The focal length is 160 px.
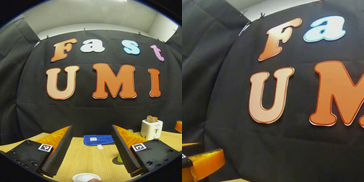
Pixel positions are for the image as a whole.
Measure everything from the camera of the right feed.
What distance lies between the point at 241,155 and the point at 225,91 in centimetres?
50.8

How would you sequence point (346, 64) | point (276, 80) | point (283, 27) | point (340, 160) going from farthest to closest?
point (283, 27), point (276, 80), point (346, 64), point (340, 160)

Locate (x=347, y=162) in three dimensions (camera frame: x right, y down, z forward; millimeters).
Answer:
(257, 296, 486)

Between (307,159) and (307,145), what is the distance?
0.216 ft

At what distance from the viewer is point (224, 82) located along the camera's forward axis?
46.62 inches

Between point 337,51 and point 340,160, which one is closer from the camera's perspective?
point 340,160

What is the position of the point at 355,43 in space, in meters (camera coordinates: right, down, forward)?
(0.351, -0.268, 0.662)

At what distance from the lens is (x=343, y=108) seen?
56.2 centimetres

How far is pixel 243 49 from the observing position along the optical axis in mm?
1231

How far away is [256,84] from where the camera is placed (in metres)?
0.922

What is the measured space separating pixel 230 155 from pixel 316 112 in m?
0.608

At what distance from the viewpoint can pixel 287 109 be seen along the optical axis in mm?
728

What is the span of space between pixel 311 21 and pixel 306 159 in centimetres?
88.5

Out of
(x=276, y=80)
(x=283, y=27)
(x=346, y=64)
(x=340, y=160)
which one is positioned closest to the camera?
(x=340, y=160)

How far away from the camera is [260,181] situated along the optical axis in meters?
0.707

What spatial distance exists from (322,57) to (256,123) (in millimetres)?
484

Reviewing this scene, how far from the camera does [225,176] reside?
0.824 meters

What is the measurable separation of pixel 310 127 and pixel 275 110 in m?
0.208

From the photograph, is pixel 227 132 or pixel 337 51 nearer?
pixel 337 51

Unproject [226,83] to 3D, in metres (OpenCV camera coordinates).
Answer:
(-0.345, -0.075, 1.154)

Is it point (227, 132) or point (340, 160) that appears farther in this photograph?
point (227, 132)

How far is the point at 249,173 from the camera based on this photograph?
0.766 m

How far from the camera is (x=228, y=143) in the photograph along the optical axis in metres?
0.932
